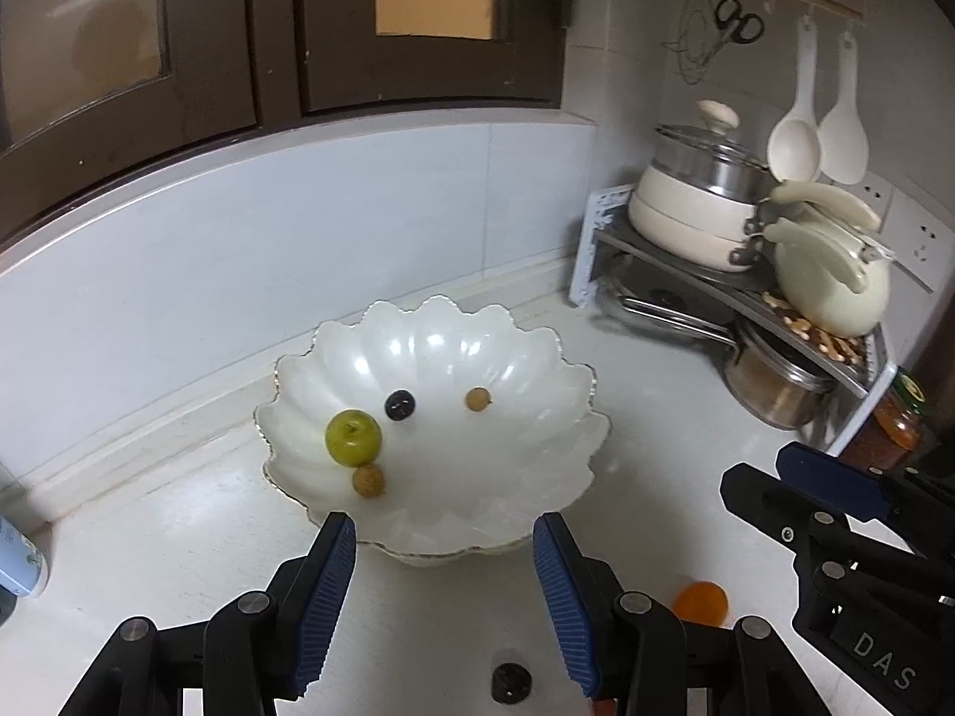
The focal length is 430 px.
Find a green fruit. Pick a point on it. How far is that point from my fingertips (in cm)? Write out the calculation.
Where the fingertips would meet: at (443, 524), depth ~ 13.1 cm
Green fruit: at (354, 438), depth ~ 33.5 cm
Forward = object depth - fingertip depth = 33.5 - 13.1 = 20.4 cm
Right of the fingertips ~ -7.2 cm
Down from the fingertips ~ -1.5 cm
Distance = sqrt(forward**2 + right**2 + down**2) = sqrt(20.4**2 + (-7.2)**2 + (-1.5)**2) = 21.7 cm
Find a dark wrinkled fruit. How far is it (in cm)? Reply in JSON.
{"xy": [400, 403], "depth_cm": 38.8}
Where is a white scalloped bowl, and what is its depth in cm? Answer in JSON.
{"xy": [469, 479], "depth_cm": 36.0}
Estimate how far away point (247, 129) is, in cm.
29.9
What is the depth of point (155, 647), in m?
0.060
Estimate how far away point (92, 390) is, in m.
0.292
